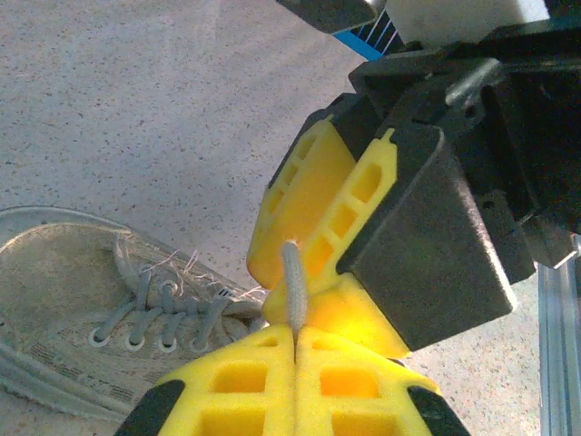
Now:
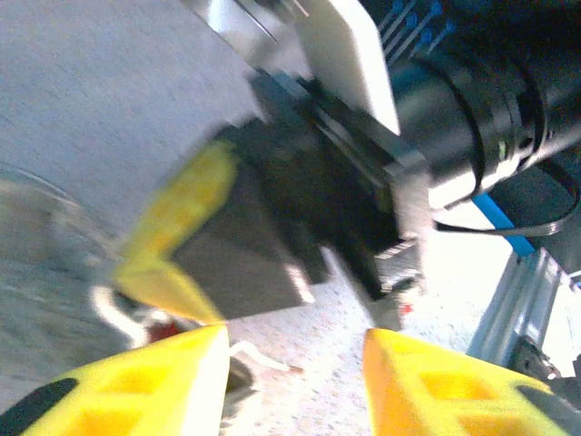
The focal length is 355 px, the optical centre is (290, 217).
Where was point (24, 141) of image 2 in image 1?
[41, 182]
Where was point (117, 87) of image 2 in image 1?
[119, 105]
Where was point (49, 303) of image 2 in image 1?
[149, 350]
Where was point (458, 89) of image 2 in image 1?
out of view
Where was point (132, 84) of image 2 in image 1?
[132, 98]
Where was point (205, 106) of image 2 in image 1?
[213, 106]
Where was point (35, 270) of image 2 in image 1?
[120, 316]
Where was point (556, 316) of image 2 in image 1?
out of view
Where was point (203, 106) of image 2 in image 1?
[211, 107]
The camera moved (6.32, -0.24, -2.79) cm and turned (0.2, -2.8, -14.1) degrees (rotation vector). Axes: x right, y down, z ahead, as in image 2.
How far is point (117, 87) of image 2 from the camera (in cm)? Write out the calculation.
Same point in image 1: (119, 105)
Lens distortion: small
Corrected for the turn = (119, 105) rotated by (-0.2, 2.8, 14.1) degrees = (171, 73)
Parallax in x = 171 - 117 = 54 px
Pixels from centre = 171 - 290 = -119 px
Depth = (focal length * move right - pixels from centre * move ahead) / parallax = (355 * 6.32 - (-119) * (-2.79)) / 54 = (2243.6 - 332.01) / 54 = 1911.59 / 54 = 35.4 cm
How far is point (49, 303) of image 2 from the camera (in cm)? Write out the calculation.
Same point in image 1: (149, 350)
Lens distortion: small
Corrected for the turn = (149, 350) rotated by (-0.2, 2.8, 14.1) degrees = (141, 313)
Parallax in x = 141 - 49 = 92 px
Pixels from centre = 141 - 290 = -149 px
Depth = (focal length * move right - pixels from centre * move ahead) / parallax = (355 * 6.32 - (-149) * (-2.79)) / 92 = (2243.6 - 415.71) / 92 = 1827.89 / 92 = 19.9 cm
